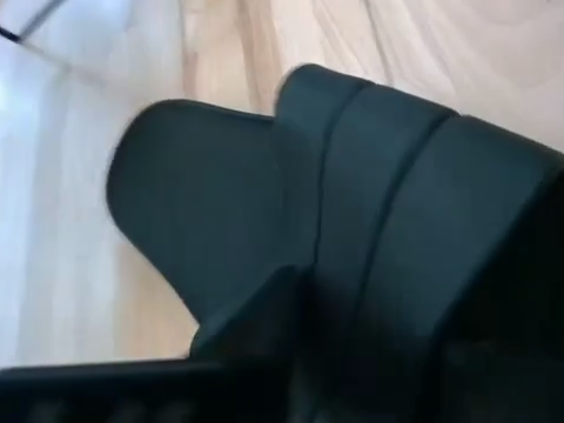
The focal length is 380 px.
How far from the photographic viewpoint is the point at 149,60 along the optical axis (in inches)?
9.82

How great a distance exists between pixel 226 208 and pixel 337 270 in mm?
59

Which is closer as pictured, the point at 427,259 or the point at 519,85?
the point at 427,259

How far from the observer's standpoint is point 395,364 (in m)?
0.085

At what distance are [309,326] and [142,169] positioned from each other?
10.9 centimetres

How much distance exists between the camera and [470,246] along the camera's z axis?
81mm

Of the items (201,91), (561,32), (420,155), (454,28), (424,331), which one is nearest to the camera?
(424,331)

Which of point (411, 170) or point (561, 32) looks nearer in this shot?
point (411, 170)

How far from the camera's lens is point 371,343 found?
9.4cm

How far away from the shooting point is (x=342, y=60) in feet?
0.546

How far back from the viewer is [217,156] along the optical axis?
0.152 metres

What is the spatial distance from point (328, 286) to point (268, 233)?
3.5cm

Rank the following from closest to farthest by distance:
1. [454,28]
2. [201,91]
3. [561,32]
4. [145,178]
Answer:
1. [561,32]
2. [454,28]
3. [145,178]
4. [201,91]

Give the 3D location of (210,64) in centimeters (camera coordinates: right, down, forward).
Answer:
(-4.0, -8.3, 21.6)

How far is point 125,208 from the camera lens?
0.173 metres

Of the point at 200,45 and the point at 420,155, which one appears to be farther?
the point at 200,45

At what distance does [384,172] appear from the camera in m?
0.095

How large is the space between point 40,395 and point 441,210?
0.260 ft

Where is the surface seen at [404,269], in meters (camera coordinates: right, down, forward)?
(0.030, 0.014, 0.090)

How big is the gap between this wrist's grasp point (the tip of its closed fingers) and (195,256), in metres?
0.065

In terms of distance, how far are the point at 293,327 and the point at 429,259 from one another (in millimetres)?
37

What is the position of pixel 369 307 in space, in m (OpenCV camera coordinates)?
(0.022, 0.024, 0.095)

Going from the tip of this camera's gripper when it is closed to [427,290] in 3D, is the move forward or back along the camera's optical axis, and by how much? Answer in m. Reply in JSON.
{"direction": "back", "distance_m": 0.025}

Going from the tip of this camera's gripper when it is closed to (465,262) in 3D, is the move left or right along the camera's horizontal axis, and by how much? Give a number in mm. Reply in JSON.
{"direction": "right", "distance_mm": 24}

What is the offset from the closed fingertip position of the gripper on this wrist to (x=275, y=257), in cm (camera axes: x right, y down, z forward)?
(-1.9, -0.5, 1.8)

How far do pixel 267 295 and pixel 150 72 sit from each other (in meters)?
0.208

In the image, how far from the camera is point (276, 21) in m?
0.195
